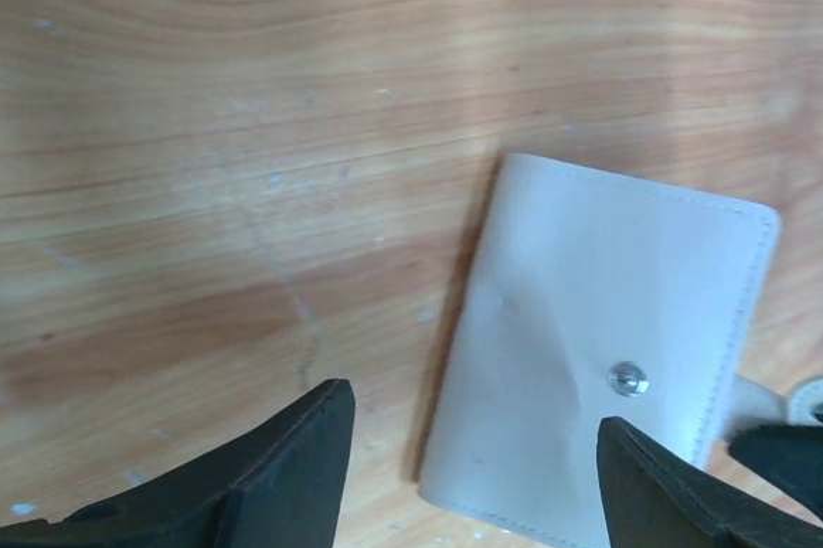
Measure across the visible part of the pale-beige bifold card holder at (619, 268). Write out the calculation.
Actual size ≈ 9.5 cm
Edge pixels: (458, 327), (779, 409)
Size in pixels = sqrt((779 - 458)^2 + (409 - 327)^2) = 331 px
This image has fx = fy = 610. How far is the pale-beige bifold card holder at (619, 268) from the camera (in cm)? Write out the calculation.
Depth = focal length * actual size / size in pixels = 610 * 9.5 / 331 = 17.5 cm
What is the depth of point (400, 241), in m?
0.17
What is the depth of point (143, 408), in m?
0.14
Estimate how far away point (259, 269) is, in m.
0.14
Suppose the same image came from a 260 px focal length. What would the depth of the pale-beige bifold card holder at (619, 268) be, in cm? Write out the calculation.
Depth = focal length * actual size / size in pixels = 260 * 9.5 / 331 = 7.5 cm
